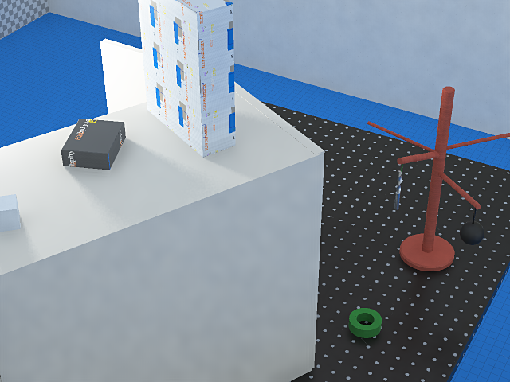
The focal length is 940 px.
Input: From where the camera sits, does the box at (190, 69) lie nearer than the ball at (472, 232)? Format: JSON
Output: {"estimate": true}
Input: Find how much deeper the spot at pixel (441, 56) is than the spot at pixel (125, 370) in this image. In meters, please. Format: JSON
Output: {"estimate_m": 2.34}
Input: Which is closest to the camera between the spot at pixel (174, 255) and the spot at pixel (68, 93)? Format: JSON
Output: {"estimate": "spot at pixel (174, 255)"}
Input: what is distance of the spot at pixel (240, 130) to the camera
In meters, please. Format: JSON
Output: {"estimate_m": 1.40}
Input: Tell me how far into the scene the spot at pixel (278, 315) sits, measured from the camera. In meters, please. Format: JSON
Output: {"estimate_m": 1.48}
